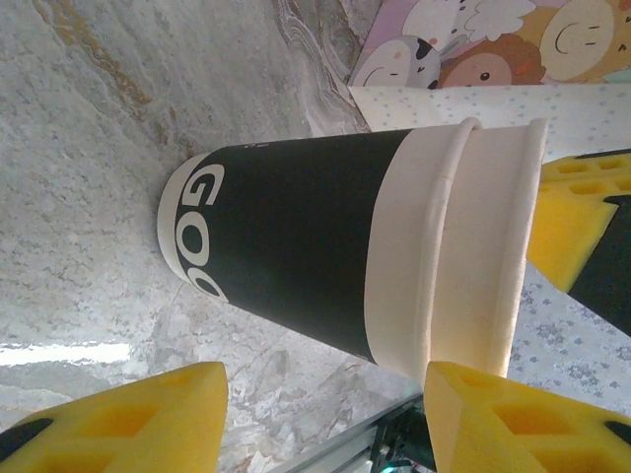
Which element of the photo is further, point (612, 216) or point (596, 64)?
point (596, 64)

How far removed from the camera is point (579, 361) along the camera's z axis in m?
0.715

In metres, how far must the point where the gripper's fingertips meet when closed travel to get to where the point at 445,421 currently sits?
0.028

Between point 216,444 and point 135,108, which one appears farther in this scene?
point 135,108

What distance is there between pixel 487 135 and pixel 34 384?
0.161 metres

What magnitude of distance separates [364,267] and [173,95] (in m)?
0.108

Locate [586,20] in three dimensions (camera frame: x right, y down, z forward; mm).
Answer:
(138, -112, 198)

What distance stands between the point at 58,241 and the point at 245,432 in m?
0.166

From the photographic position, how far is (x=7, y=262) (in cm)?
11.6

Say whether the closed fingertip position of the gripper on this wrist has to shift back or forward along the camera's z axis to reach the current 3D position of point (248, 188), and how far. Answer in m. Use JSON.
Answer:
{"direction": "forward", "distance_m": 0.030}

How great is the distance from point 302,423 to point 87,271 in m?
0.219

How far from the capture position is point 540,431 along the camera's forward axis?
68mm

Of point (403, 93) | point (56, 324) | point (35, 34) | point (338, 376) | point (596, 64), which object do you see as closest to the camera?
point (35, 34)

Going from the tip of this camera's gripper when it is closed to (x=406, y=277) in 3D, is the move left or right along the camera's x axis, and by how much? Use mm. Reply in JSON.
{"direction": "right", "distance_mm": 19}

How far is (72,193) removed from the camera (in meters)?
0.127

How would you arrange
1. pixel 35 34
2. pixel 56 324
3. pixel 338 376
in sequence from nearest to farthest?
1. pixel 35 34
2. pixel 56 324
3. pixel 338 376

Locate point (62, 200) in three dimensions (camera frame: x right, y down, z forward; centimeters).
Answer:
(-8.4, -1.2, 12.5)

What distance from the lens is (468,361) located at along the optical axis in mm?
94

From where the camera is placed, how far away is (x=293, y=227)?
10.9cm

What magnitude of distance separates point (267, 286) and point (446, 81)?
17.8cm

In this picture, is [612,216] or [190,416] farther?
[612,216]

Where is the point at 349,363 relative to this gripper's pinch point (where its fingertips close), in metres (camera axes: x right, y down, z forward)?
(0.025, 0.080, 0.259)

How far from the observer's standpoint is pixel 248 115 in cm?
18.8

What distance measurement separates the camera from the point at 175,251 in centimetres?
14.8

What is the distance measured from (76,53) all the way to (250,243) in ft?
0.269

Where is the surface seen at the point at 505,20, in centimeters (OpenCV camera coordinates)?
(10.7, -12.6, 22.2)

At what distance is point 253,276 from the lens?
119 millimetres
